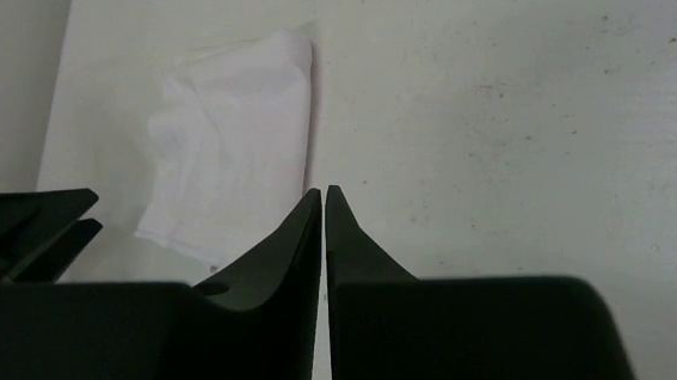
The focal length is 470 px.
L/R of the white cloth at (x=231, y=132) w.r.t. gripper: Left
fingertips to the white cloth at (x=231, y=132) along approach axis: 14.4 centimetres
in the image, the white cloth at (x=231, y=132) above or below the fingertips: Above
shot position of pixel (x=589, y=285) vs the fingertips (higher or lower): Lower
